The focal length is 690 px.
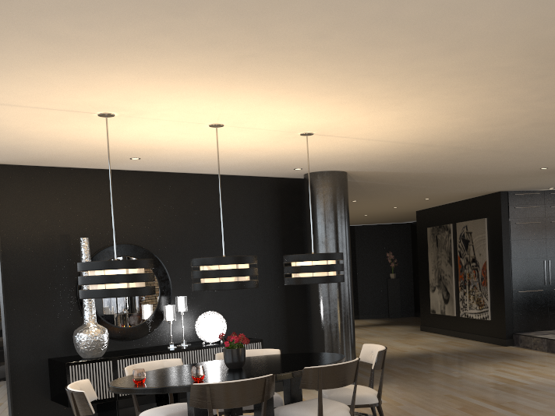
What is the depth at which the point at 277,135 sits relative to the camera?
624 cm

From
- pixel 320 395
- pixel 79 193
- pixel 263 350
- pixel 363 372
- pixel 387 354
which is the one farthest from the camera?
pixel 387 354

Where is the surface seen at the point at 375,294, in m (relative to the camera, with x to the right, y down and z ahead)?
(2.84, 2.49, 19.75)

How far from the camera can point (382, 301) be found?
1971cm

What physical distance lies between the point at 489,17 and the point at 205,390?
289cm

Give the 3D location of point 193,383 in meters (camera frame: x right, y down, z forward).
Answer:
(-0.60, 1.25, 4.86)

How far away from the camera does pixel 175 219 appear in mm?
8063

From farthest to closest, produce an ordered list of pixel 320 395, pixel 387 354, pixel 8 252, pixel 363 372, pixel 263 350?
pixel 387 354 → pixel 363 372 → pixel 8 252 → pixel 263 350 → pixel 320 395

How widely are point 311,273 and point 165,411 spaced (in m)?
1.68

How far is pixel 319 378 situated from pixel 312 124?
2.09 metres

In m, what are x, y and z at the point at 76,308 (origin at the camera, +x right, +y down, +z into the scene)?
(-2.11, 1.06, 7.31)

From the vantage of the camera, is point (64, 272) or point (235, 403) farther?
point (64, 272)

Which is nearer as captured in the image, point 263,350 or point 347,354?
point 263,350

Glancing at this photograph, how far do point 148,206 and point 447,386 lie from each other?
13.7 feet

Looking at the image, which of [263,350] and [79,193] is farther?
[79,193]

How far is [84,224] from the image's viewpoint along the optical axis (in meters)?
7.46

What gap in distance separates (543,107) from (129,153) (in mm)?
3757

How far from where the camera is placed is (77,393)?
15.2ft

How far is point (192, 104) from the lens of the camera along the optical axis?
4981 mm

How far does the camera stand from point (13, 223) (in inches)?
278

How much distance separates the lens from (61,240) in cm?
731

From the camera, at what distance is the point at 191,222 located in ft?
26.8

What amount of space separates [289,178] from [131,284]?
4.36 meters
